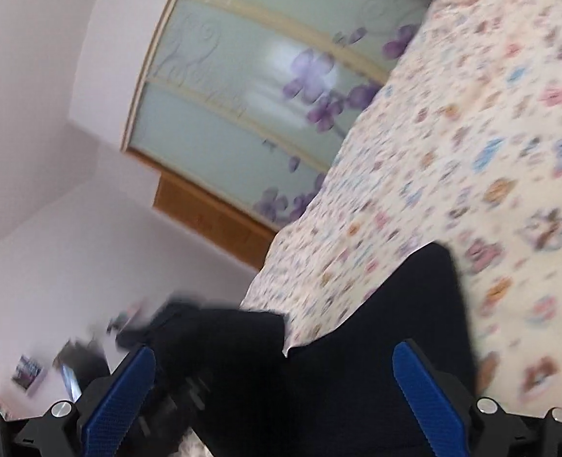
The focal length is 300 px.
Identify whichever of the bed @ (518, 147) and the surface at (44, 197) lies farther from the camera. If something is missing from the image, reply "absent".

My answer is the surface at (44, 197).

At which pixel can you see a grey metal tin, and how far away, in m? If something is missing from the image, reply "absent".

absent

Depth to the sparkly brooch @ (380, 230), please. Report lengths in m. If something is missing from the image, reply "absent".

absent

